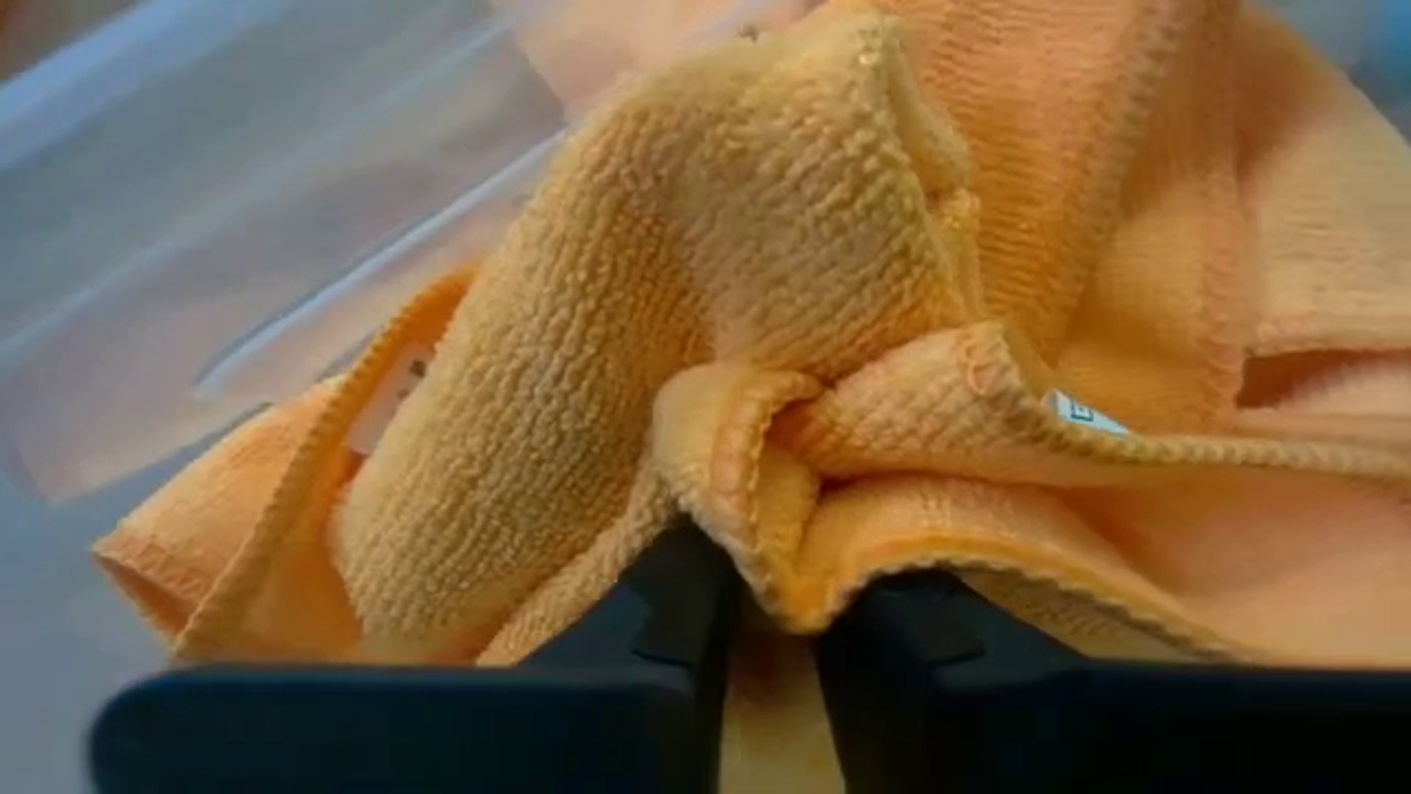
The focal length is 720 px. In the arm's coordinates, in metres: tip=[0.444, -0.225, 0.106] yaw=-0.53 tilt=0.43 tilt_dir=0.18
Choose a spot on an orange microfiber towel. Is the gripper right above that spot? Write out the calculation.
Orange microfiber towel: at (938, 296)
Spot straight below the gripper: (623, 440)
Error right in the image ≈ 0.013 m
Error up in the image ≈ 0.035 m
Image right, in the arm's axes = (cos(yaw), sin(yaw)) = (cos(-0.53), sin(-0.53)) = (0.863, -0.506)
Image up, in the arm's axes = (-sin(yaw), cos(yaw)) = (0.506, 0.863)
Move = error right × image right + error up × image up = 0.013 × (0.863, -0.506) + 0.035 × (0.506, 0.863) = (0.029, 0.024) m
New position = tip + move = (0.444, -0.225) + (0.029, 0.024) = (0.473, -0.201) m
Distance to move = √(0.029² + 0.024²) = 0.038 m
Lined up (within 0.02 m)? 0.038 ≥ 0.02, so no
